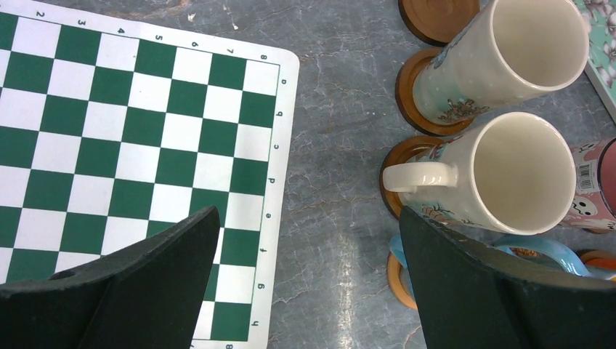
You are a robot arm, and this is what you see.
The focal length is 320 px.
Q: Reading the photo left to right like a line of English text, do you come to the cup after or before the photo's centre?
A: After
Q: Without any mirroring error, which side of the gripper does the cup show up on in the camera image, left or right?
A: Right
